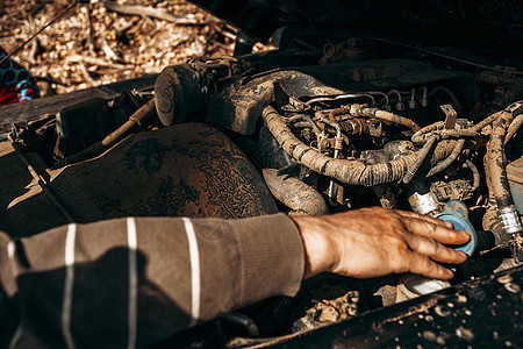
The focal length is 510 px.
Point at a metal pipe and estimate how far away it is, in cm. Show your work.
Pixel: (114, 135)
Endpoints: (64, 163), (153, 106)
Size in pixels = √((153 - 64)² + (163 - 106)²) = 106 px
Real size ≈ 16.0 cm
Depth = focal length · real size / size in pixels = 510 · 16.0 / 106 = 77.0 cm
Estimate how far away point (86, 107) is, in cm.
76.0
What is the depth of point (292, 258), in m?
0.459
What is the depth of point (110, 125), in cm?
79.7
